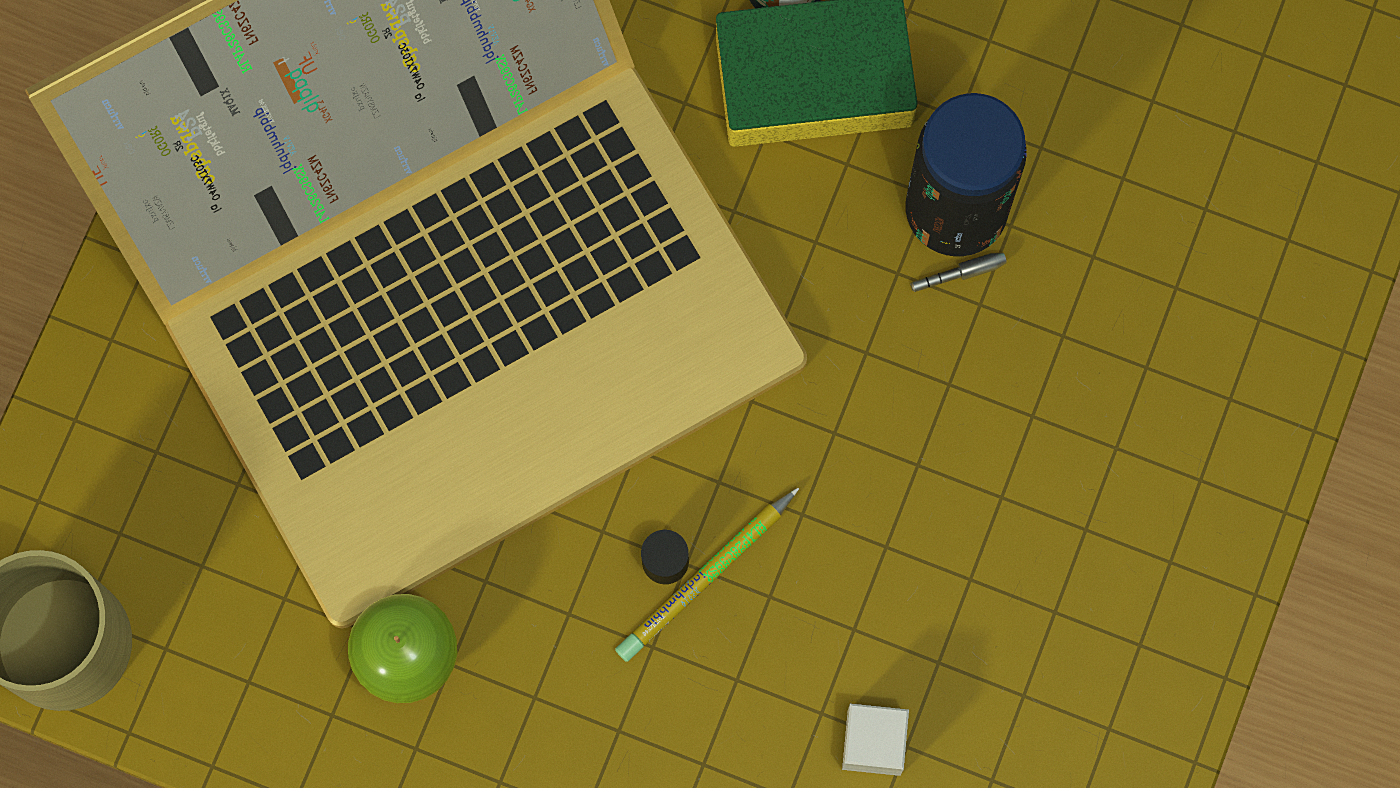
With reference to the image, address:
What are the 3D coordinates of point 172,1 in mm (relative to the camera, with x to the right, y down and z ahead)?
(-430, -320, 2550)

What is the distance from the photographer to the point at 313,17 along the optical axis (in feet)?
5.613

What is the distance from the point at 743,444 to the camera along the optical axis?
180.0 cm

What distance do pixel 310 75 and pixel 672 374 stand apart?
0.267m

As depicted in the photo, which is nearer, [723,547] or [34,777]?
[723,547]

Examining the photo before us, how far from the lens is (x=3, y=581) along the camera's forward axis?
68.04 inches

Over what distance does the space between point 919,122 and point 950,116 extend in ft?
0.453

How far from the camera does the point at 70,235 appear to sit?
8.218ft

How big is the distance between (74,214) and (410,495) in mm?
827

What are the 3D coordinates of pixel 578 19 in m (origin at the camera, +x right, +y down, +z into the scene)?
(-0.070, -0.215, 1.797)

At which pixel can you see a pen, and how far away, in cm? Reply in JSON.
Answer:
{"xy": [703, 577], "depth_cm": 177.1}

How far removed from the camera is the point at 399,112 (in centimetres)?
178.2

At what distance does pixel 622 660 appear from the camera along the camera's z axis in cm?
177.1

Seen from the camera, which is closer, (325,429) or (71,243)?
(325,429)

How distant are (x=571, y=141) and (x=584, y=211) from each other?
0.142ft

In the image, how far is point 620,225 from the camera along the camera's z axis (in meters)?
1.816

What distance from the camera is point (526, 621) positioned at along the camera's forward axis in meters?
1.776

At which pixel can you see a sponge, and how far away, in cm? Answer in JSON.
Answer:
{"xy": [815, 70], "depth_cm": 181.2}
